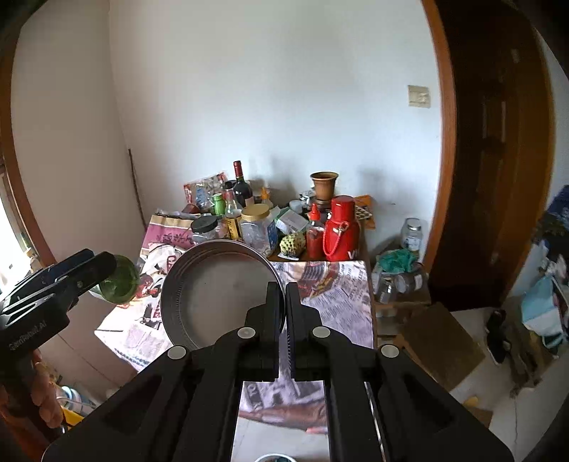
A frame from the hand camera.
more remote of pixel column 169, row 207 and pixel column 391, row 159: pixel column 169, row 207
pixel column 137, row 71 range from camera: 68.0 cm
pixel column 107, row 154 depth: 78.8 cm
closer to viewer pixel column 169, row 284 vs pixel column 162, row 209: pixel column 169, row 284
depth to pixel column 104, row 168: 78.8 cm
